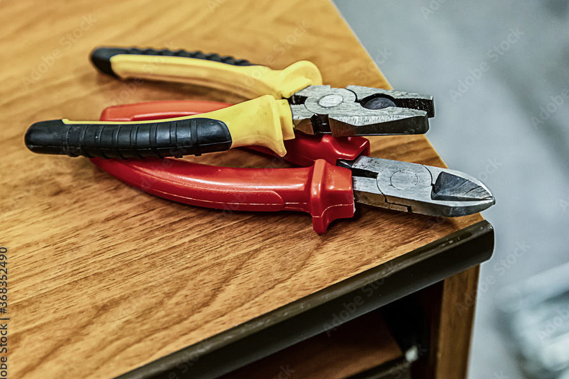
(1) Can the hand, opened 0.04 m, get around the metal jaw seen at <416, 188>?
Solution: yes
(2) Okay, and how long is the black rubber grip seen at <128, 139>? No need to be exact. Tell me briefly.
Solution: around 0.09 m
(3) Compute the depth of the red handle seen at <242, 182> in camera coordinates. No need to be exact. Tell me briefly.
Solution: About 0.38 m.
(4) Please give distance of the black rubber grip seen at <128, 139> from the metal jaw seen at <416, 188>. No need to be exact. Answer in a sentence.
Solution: It's about 0.12 m.
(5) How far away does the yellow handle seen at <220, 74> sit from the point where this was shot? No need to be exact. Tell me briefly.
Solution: Estimated at 0.43 m.
